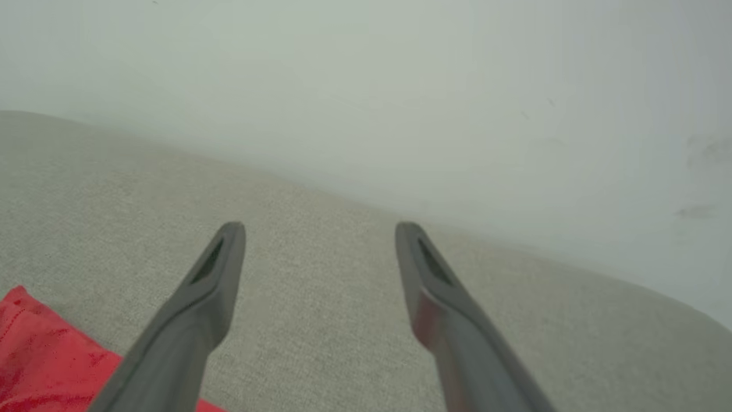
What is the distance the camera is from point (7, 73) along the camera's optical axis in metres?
0.778

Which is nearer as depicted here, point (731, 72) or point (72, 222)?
point (72, 222)

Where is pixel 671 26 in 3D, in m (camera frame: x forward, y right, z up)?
(0.463, 0.344, 0.203)

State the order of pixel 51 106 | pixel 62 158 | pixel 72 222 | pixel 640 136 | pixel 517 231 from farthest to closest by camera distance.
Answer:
1. pixel 51 106
2. pixel 517 231
3. pixel 640 136
4. pixel 62 158
5. pixel 72 222

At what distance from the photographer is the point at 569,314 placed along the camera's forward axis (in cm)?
38.3

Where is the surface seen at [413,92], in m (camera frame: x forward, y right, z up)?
(0.572, 0.068, 0.166)

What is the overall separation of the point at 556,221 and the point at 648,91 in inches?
8.26

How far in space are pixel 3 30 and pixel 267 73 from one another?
64.7 cm

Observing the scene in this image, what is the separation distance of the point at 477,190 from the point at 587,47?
0.233m

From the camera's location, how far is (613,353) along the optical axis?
353 millimetres

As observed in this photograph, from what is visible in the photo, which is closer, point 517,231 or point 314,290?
point 314,290

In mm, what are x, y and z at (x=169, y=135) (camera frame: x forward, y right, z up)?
(723, -394, 143)

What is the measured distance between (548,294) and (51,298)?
45.5 centimetres

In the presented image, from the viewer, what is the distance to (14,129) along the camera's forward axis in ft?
1.647

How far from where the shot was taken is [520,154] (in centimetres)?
58.2

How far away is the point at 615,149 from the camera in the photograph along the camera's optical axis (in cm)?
54.7

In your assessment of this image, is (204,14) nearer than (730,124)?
No

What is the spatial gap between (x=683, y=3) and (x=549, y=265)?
324 mm

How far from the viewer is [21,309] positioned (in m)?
0.228

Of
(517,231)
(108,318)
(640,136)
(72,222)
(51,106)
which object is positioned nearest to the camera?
(108,318)

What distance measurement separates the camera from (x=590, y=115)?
533mm

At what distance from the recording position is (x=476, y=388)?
0.068 metres

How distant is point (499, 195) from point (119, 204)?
53.0 cm
